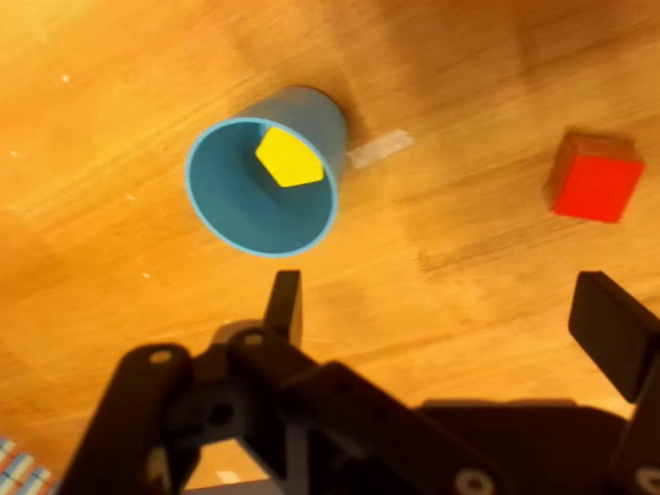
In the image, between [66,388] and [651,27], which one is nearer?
[651,27]

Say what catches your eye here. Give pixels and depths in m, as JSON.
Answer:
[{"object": "yellow block", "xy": [289, 160], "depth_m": 0.291}]

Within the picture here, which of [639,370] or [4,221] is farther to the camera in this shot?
[4,221]

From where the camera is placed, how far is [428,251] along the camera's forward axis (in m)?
0.343

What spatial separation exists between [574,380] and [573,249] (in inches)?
4.80

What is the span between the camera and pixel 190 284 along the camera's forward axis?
410 millimetres

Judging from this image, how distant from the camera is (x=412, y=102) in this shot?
287mm

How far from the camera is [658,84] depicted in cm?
25.4

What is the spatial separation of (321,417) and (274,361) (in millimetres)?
24

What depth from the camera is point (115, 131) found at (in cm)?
34.3

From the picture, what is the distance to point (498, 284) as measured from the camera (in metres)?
0.345

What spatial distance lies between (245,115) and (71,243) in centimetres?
24.7

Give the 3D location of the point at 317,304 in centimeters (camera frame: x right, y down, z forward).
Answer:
(-1.0, 4.4, 39.2)

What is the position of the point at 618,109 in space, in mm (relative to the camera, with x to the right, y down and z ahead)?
(155, -74, 266)

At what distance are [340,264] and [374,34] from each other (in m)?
0.159

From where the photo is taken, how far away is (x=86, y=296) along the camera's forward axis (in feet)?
1.458

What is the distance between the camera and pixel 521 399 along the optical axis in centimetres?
40.3

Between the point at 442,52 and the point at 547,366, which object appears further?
the point at 547,366
